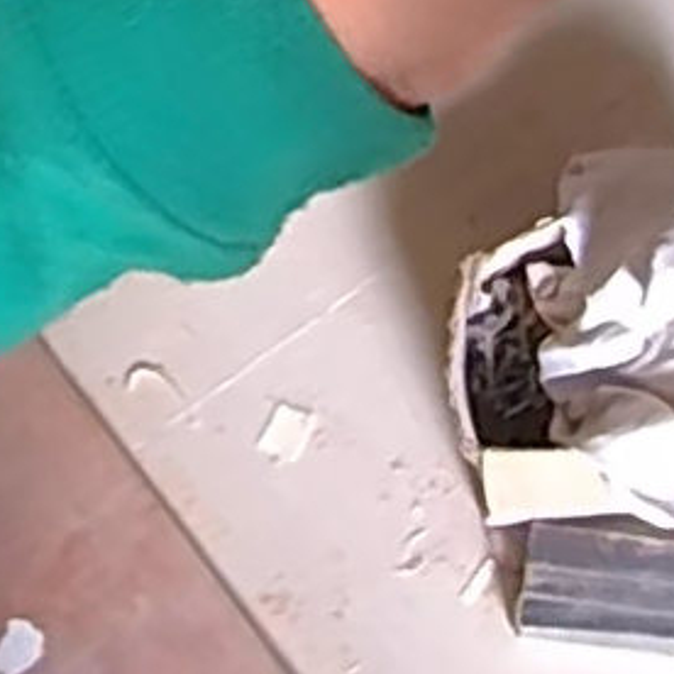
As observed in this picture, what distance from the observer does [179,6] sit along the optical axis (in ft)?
0.66

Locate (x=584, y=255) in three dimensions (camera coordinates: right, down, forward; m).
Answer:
(0.105, -0.035, 0.618)

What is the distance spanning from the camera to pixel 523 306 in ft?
2.14

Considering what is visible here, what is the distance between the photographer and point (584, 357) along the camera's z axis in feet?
2.02

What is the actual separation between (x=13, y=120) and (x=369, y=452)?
0.48 meters

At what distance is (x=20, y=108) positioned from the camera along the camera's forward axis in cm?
21.1

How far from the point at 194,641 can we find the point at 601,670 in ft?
0.60

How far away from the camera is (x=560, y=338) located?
24.35 inches

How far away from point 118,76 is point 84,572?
0.48 meters

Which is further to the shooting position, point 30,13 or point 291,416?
point 291,416

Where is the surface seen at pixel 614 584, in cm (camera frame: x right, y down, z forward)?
(12.2, 10.9, 63.5)

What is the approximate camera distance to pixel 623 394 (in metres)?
0.61

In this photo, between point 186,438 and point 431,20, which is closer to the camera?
point 431,20

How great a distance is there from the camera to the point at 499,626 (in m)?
0.66

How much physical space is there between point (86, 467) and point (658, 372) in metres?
0.26

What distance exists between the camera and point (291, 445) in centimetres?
68.6

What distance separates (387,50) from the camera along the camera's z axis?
209mm

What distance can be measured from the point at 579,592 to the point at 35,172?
465 millimetres

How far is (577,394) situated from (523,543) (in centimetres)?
7.6

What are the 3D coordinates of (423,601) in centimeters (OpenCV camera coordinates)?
(3.9, 12.0, 66.3)
